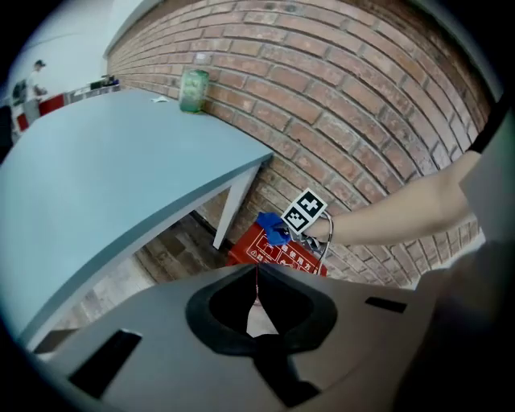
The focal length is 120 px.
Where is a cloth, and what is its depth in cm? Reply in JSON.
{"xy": [273, 228], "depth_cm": 40.2}
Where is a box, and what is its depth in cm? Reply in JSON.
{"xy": [274, 255], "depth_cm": 39.0}
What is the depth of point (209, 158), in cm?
21.0
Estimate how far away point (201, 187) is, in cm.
16.5
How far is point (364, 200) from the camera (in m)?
0.303
